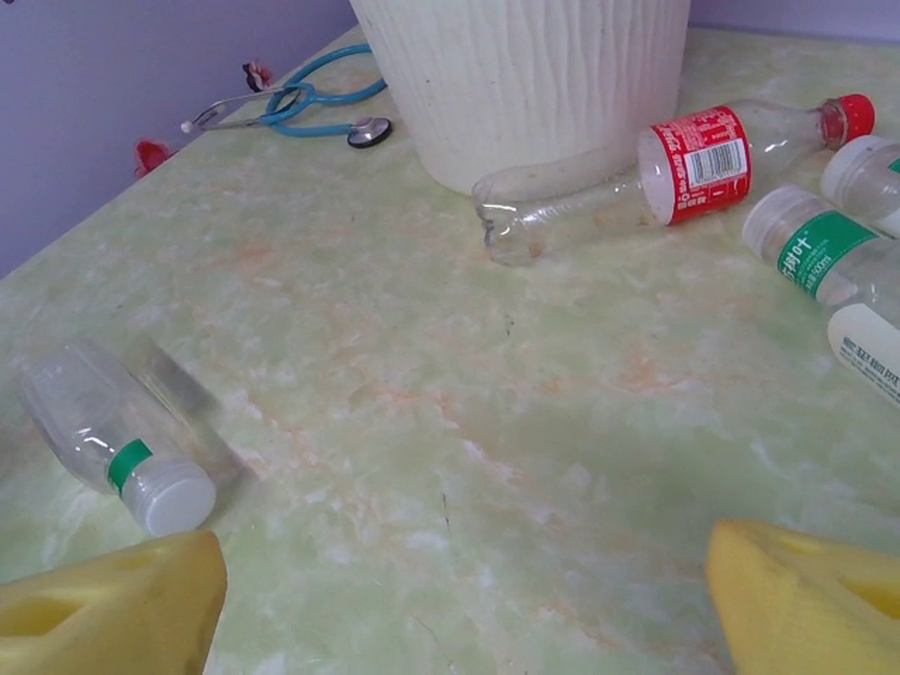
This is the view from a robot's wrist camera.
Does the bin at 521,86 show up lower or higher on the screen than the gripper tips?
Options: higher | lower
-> higher
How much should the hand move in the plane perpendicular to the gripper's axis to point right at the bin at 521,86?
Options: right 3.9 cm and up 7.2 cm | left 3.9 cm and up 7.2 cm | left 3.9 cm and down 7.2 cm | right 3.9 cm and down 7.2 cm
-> right 3.9 cm and up 7.2 cm
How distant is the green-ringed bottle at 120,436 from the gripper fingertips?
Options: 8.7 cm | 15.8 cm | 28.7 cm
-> 28.7 cm
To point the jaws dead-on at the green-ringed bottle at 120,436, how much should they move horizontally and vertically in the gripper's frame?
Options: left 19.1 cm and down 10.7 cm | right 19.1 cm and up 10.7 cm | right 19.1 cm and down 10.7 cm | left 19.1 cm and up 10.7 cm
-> left 19.1 cm and down 10.7 cm
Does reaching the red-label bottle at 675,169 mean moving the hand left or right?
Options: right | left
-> right
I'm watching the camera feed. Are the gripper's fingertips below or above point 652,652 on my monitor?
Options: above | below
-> above
